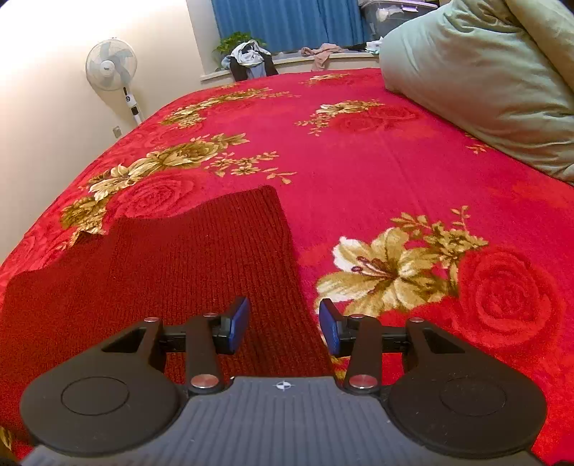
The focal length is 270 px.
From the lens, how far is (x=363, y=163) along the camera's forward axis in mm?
440

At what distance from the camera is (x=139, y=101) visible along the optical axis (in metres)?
1.792

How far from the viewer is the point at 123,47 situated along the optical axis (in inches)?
51.08

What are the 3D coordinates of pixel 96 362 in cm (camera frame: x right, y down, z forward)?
(-5.1, 3.3, 5.4)

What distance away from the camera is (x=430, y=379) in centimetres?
5.3

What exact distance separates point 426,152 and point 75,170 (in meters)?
2.021

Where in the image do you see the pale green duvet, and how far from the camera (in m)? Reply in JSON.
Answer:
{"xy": [484, 82], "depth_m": 0.384}

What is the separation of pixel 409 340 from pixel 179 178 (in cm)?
52.3

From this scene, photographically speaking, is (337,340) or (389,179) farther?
(389,179)

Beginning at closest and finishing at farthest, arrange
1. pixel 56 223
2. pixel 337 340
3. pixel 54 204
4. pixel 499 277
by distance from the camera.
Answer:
1. pixel 337 340
2. pixel 499 277
3. pixel 56 223
4. pixel 54 204

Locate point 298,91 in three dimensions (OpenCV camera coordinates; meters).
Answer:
(0.056, -0.587, 0.945)

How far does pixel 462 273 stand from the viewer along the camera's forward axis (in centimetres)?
24.2

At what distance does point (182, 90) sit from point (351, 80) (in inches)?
58.11

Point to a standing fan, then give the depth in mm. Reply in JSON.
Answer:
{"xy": [111, 66], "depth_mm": 1341}

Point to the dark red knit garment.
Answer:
(172, 265)

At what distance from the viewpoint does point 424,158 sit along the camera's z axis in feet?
1.431

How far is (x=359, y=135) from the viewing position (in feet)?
1.781

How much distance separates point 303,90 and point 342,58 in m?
1.081

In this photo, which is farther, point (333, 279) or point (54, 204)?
point (54, 204)

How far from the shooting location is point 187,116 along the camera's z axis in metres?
0.925
